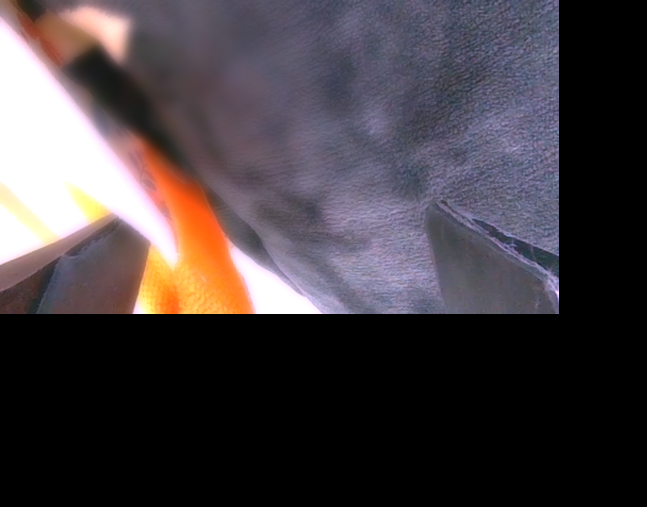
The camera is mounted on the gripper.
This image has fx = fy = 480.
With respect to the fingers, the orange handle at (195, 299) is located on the left.
